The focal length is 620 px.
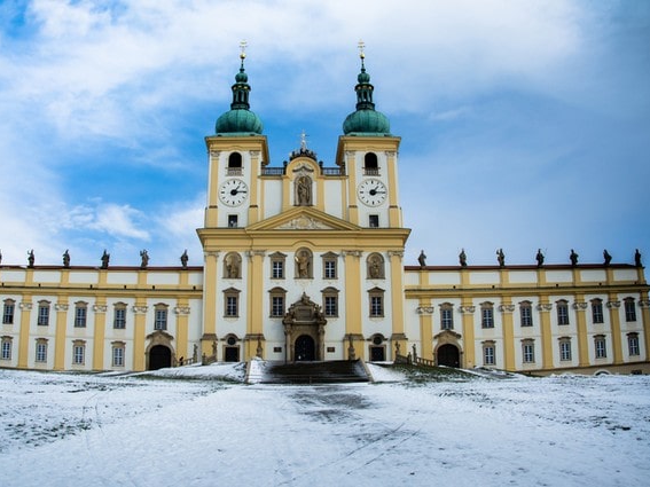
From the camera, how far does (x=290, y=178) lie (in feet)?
160

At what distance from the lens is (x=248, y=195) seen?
48.3 m

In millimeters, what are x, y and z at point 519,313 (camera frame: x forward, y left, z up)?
(49175, -15226, -5466)

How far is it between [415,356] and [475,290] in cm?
850

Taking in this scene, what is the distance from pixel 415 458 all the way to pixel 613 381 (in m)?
19.9

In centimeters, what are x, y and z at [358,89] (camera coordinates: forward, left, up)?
(5369, -285, 1321)

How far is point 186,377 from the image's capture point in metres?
33.1

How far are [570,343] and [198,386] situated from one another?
109 feet

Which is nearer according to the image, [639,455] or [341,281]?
[639,455]

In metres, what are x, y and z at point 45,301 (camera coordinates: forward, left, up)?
(48.31, 21.92, -4.58)

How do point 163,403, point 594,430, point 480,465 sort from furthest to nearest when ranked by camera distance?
point 163,403
point 594,430
point 480,465

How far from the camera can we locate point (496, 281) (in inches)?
1965

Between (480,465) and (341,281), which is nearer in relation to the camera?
(480,465)

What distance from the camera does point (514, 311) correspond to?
161 ft

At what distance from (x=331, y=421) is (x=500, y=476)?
6.07 metres

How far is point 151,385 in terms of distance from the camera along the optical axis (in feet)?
83.3

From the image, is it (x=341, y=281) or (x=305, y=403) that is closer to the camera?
(x=305, y=403)

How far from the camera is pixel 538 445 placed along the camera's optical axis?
424 inches

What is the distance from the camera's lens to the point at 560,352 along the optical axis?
159 feet

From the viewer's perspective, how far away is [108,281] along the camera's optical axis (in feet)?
161

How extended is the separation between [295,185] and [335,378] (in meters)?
20.3

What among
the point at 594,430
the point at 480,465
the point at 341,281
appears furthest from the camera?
the point at 341,281

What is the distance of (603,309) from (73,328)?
1632 inches
